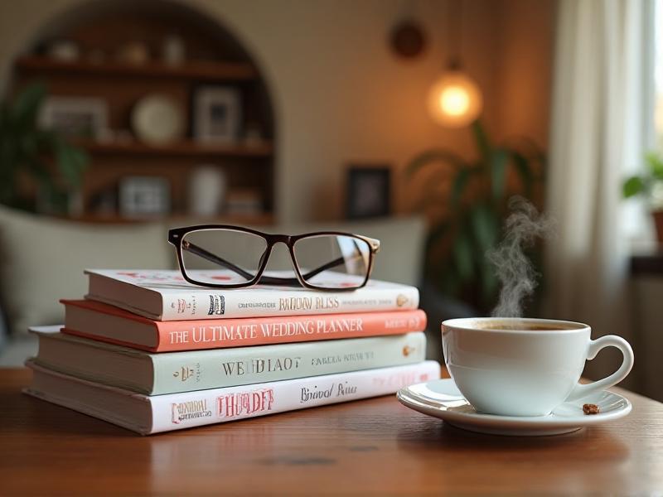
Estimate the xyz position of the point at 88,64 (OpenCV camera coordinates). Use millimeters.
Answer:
(-1169, -886, 3773)

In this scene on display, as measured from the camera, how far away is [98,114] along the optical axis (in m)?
4.03

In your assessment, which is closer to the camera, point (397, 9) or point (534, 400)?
point (534, 400)

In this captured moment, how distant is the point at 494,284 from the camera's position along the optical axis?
3154 millimetres

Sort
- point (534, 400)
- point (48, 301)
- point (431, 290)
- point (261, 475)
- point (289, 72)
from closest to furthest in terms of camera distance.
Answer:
point (261, 475) → point (534, 400) → point (48, 301) → point (431, 290) → point (289, 72)

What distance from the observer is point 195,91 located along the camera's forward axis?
4113mm

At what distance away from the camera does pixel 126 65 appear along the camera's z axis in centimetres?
382

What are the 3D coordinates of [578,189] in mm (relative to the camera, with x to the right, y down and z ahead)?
(904, -216, 2869)

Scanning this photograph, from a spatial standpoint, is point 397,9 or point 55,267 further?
point 397,9

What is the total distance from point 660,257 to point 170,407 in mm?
2184

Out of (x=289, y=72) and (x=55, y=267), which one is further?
(x=289, y=72)

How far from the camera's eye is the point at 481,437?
0.73 metres

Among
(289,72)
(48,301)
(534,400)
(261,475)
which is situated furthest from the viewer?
(289,72)

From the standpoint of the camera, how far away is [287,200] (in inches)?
154

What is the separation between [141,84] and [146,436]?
365 cm

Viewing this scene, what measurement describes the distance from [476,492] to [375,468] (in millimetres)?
91

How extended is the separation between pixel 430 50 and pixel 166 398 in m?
3.60

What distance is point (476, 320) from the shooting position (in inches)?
32.0

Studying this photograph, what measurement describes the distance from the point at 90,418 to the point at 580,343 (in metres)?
0.49

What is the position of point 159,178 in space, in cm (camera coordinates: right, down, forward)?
(-90, -37, 409)

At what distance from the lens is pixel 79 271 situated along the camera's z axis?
241 cm

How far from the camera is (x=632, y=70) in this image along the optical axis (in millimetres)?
2750

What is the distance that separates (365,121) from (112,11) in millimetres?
1388
